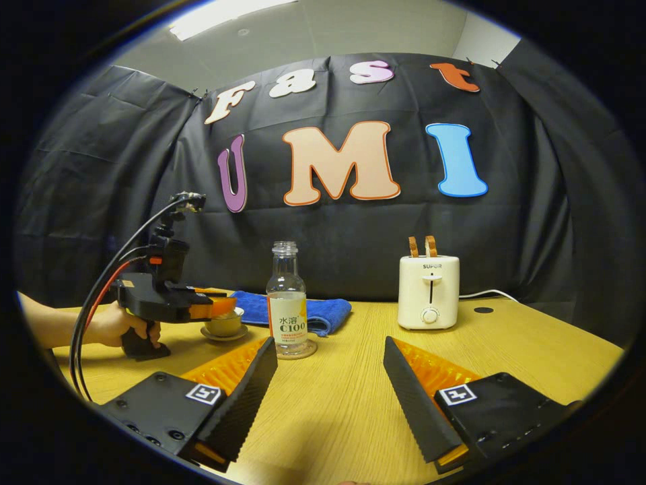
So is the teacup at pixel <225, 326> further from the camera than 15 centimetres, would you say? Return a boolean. True
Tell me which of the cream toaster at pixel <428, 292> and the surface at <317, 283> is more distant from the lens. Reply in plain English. Of the two, the cream toaster at pixel <428, 292> and the surface at <317, 283>, the farther is the surface at <317, 283>.
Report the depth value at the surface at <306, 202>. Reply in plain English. The surface at <306, 202> sits 67.9 centimetres from the camera.
